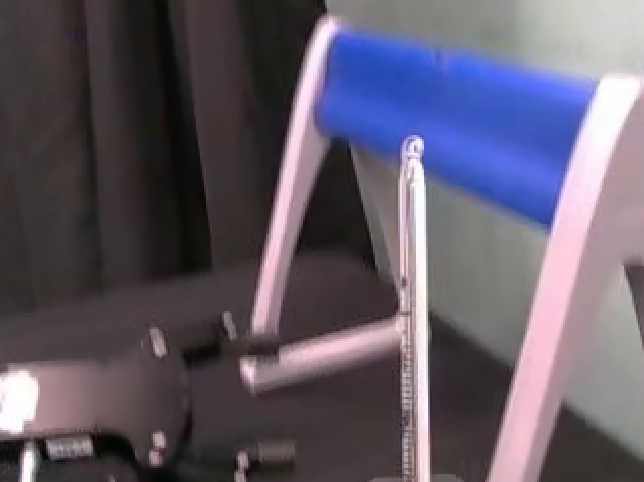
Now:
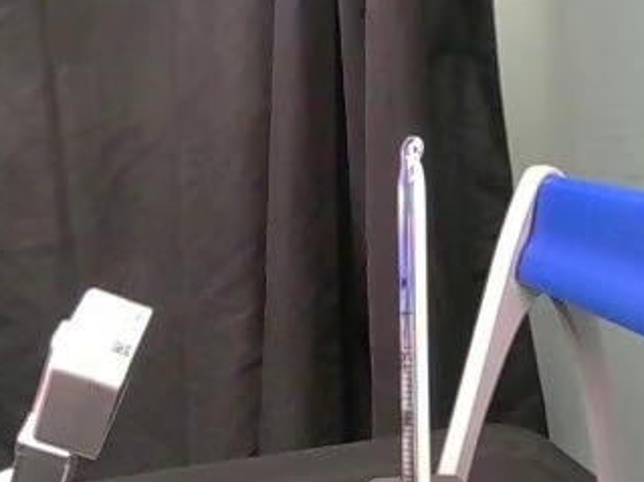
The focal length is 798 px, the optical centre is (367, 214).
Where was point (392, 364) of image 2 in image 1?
[227, 208]
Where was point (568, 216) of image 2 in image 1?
[355, 66]
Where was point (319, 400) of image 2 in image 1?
[158, 243]
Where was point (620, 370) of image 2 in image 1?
[434, 196]
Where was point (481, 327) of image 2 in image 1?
[286, 168]
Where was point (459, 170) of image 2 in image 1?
[277, 16]
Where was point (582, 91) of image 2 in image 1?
out of view
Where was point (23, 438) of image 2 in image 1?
out of view
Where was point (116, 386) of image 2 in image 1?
out of view
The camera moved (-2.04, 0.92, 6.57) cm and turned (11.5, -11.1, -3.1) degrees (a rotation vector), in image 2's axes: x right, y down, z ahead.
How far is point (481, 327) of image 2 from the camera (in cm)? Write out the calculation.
Same point in image 1: (286, 168)
Lens distortion: small
With the camera's turn undone = (286, 168) rotated by (-11.5, 11.1, 3.1) degrees = (440, 329)
Parallax in x = 440 - 481 = -41 px
Pixels from centre = 440 - 367 = 73 px
Depth = (focal length × move right - pixels from centre × move ahead) / parallax = (798 × (-2.04) - 73 × 6.57) / (-41) = (-1627.92 - 479.61) / (-41) = -2107.53 / (-41) = 51.4 cm
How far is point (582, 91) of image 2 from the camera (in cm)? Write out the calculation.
Same point in image 1: out of view, so can't triangulate
Depth ≈ 110.7 cm
